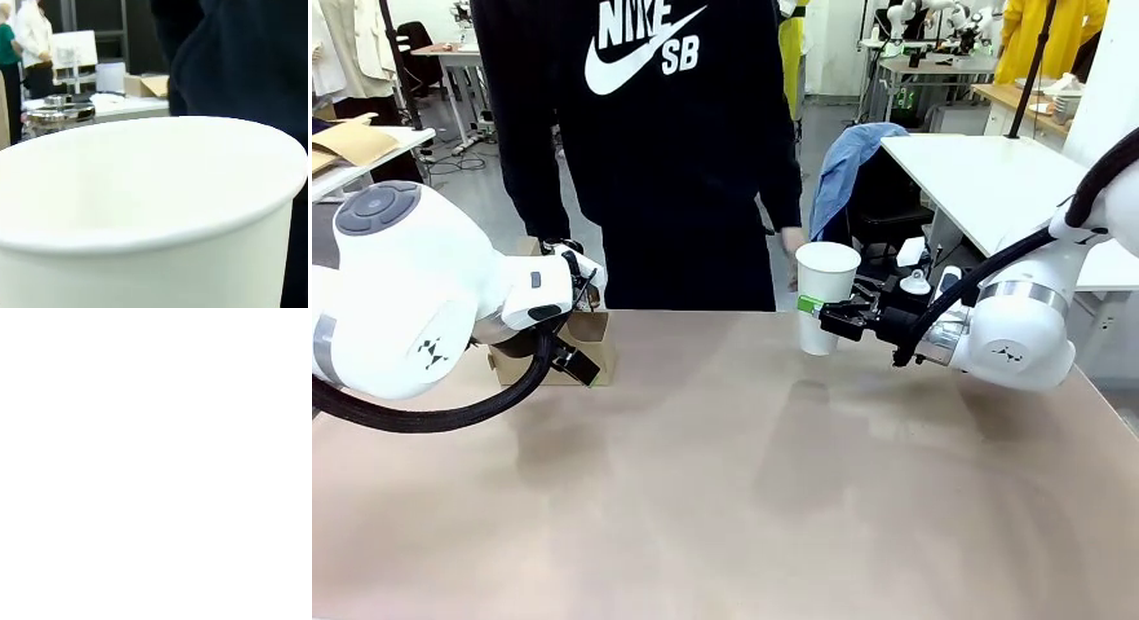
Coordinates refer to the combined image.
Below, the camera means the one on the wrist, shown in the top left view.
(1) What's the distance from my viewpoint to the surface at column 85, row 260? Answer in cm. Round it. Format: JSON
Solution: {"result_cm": 6}
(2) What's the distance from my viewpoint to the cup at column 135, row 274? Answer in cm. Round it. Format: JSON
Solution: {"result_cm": 7}
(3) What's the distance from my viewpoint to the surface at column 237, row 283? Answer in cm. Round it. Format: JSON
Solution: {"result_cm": 7}
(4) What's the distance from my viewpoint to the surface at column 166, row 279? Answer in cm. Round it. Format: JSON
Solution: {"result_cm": 7}
